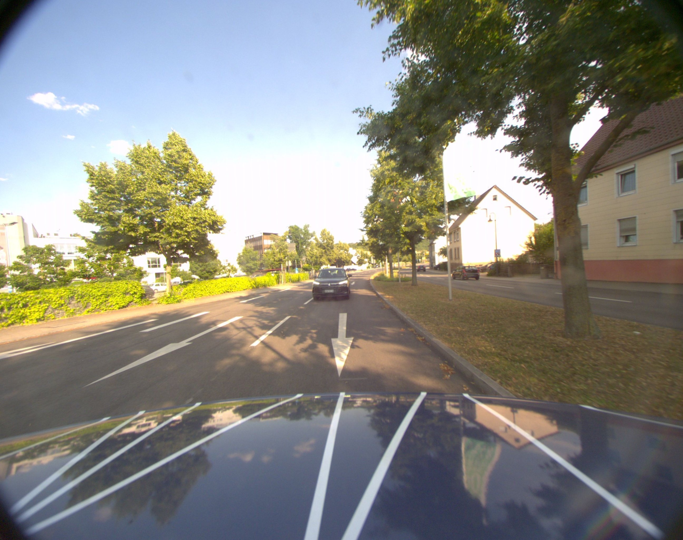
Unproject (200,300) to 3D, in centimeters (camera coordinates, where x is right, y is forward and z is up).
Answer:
(-849, 1429, -169)

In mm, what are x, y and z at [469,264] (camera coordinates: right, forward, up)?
(18817, 35646, 1246)

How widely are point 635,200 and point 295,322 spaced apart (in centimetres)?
1921

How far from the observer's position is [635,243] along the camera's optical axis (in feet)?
43.6

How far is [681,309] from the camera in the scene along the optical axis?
295 inches

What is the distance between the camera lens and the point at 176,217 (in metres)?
11.0

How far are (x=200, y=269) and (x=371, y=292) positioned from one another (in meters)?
31.3

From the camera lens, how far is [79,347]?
19.4 ft

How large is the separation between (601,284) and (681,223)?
4292 millimetres

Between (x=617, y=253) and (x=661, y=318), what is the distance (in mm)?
11131

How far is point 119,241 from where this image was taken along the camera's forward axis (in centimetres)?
1181

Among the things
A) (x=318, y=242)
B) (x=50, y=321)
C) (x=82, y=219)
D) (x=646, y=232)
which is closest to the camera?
(x=50, y=321)

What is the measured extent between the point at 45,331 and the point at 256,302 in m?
7.21

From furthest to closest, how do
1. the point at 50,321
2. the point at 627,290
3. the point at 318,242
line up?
the point at 318,242 > the point at 627,290 > the point at 50,321

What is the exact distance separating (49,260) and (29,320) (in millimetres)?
21763

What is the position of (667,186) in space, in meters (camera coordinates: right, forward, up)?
(15.98, 11.79, 4.21)

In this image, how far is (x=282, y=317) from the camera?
28.4ft

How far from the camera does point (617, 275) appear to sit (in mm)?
14137

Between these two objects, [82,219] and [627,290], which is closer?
[82,219]

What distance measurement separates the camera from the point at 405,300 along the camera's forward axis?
10.7 m

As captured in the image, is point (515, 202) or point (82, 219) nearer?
point (82, 219)

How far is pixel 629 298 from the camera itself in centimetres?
993

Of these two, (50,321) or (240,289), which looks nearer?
(50,321)
